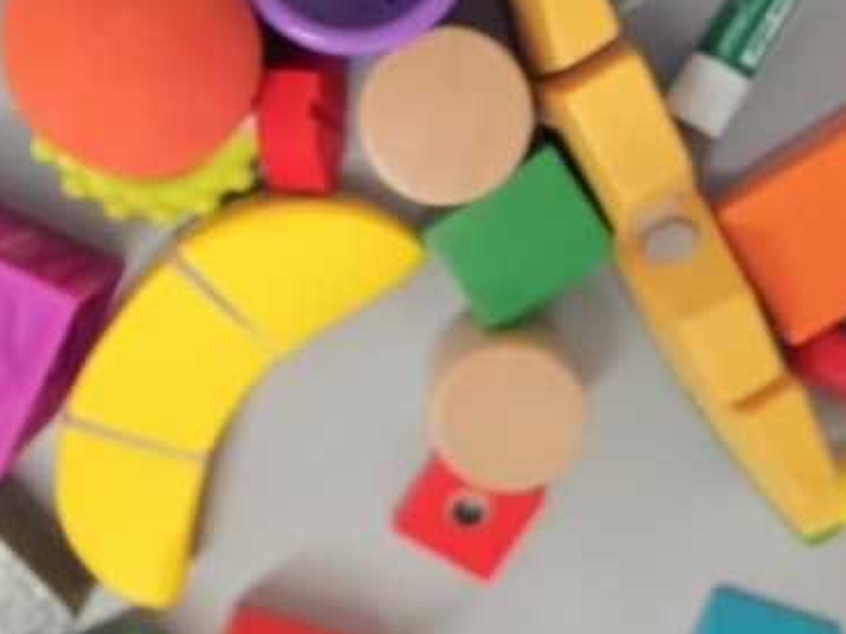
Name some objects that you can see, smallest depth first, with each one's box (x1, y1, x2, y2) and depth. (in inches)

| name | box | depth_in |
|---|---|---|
| red block | [257, 51, 347, 193] | 11.4 |
| green cube | [425, 145, 614, 328] | 12.0 |
| wooden cylinder | [430, 315, 586, 492] | 12.1 |
| red block | [393, 455, 545, 581] | 13.9 |

